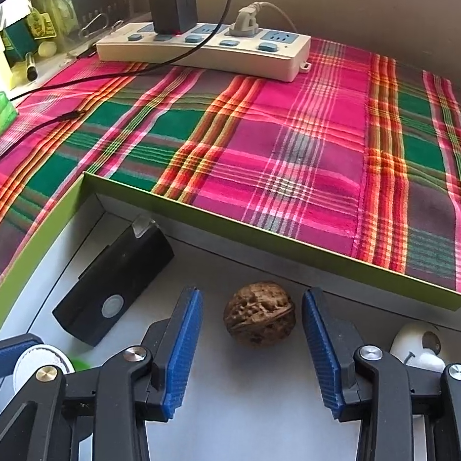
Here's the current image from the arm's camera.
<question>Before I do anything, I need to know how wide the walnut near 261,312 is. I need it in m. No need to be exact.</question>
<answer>About 0.03 m, judging by the image.</answer>
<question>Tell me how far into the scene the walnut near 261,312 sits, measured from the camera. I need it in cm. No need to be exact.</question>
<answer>Maybe 11 cm.</answer>
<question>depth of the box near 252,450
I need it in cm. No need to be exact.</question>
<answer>Depth: 10 cm.</answer>
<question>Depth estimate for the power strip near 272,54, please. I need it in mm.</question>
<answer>Looks like 245 mm.</answer>
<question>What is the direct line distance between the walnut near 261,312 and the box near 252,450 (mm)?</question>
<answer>62 mm or so.</answer>
